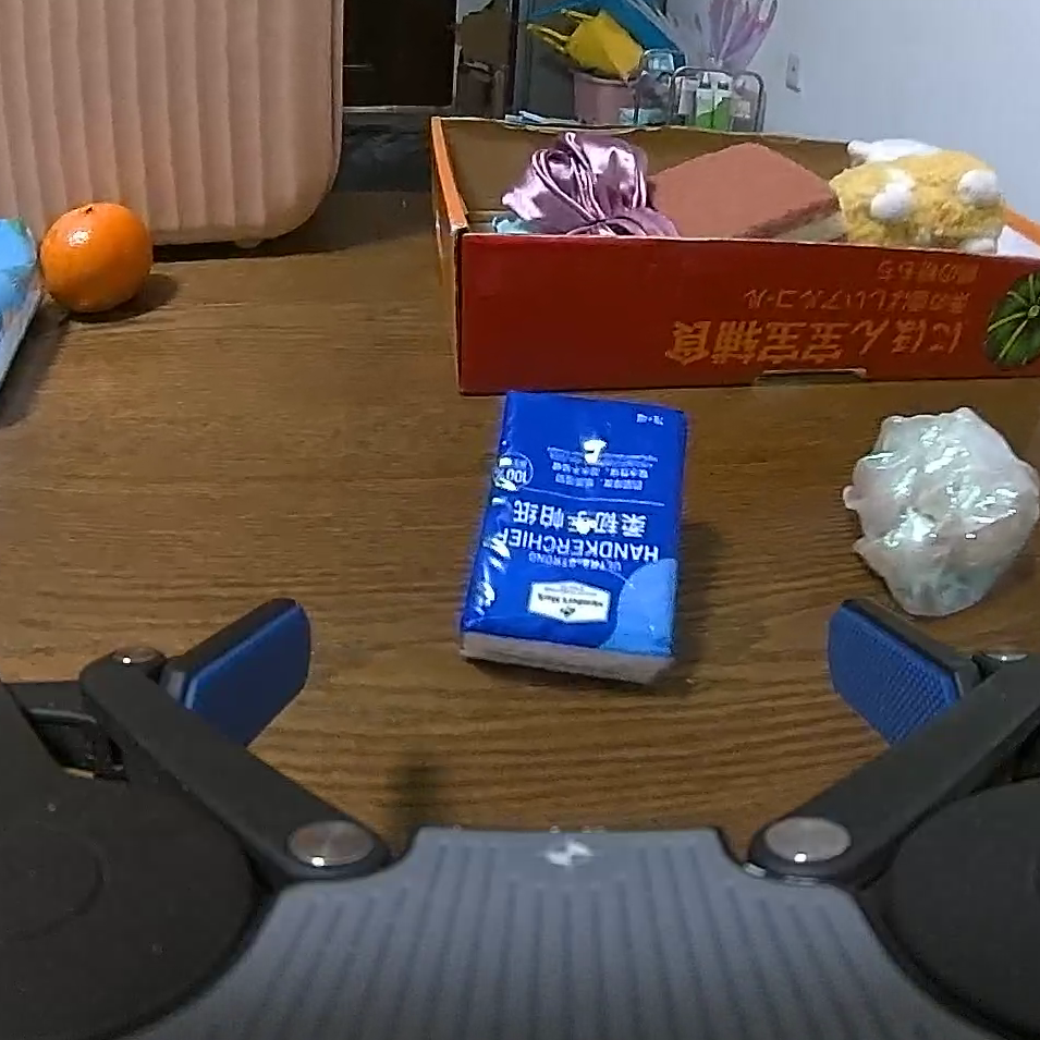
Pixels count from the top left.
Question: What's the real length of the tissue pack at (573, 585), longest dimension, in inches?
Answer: 3.0 in.

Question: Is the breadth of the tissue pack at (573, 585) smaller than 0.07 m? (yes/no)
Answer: Yes.

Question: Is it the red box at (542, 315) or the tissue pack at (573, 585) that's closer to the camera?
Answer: The tissue pack.

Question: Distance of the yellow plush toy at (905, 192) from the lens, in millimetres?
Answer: 346 mm.

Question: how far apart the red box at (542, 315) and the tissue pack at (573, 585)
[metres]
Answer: 0.144 m.

